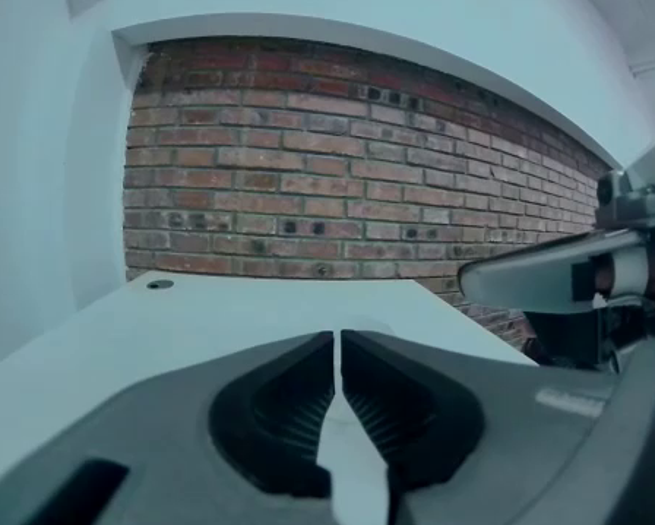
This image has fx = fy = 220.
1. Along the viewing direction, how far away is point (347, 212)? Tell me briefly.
The camera sees point (347, 212) at a depth of 23.3 inches.
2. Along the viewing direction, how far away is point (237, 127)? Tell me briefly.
The camera sees point (237, 127) at a depth of 19.1 inches.
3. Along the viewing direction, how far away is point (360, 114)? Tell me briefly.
The camera sees point (360, 114) at a depth of 20.7 inches.
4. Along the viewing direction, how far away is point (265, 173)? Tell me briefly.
The camera sees point (265, 173) at a depth of 20.8 inches.
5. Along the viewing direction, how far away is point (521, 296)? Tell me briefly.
The camera sees point (521, 296) at a depth of 4.0 inches.
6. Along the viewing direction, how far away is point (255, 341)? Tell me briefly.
The camera sees point (255, 341) at a depth of 13.4 inches.
